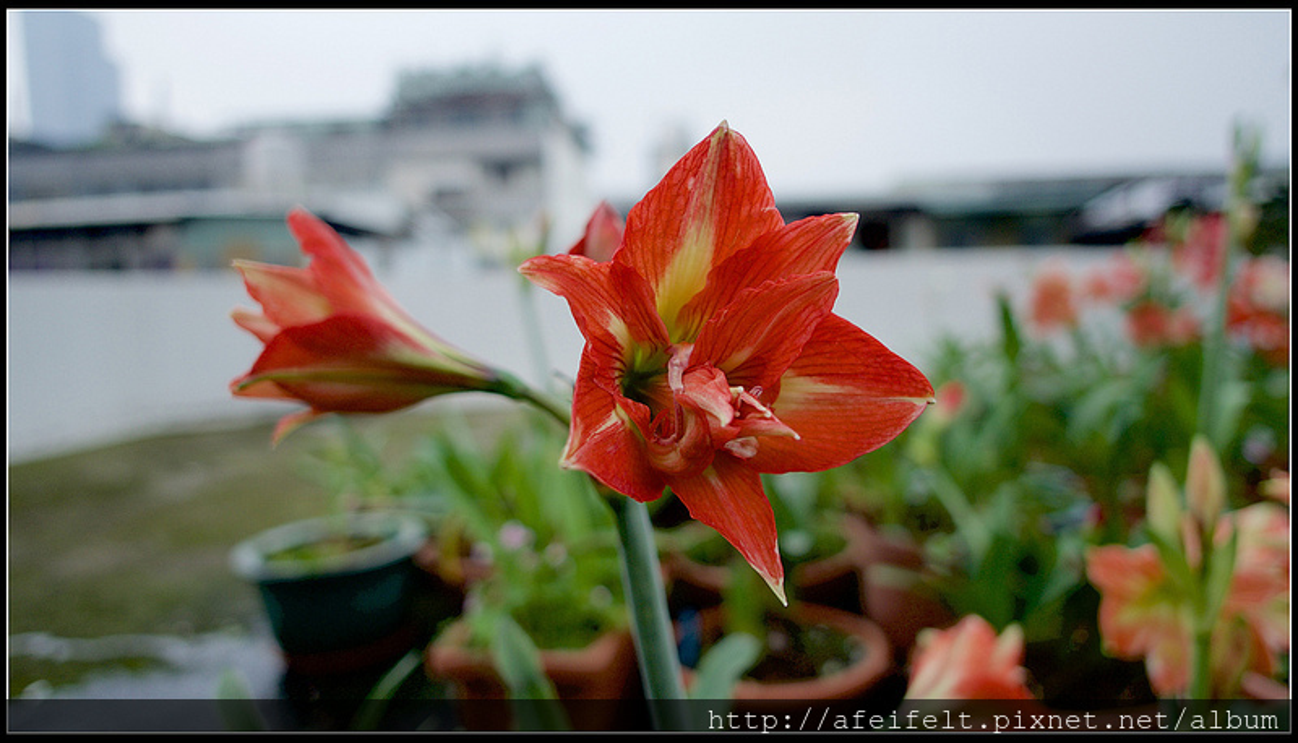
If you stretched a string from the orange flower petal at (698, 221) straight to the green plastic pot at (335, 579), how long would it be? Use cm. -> Approximately 91 cm.
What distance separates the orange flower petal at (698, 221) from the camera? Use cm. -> 29 cm.
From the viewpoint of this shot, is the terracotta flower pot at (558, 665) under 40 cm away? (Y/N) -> N.
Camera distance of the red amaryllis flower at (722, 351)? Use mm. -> 289 mm from the camera.
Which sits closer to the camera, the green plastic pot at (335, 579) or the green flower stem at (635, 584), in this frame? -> The green flower stem is nearer the lens.
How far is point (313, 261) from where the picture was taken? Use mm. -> 313 mm.
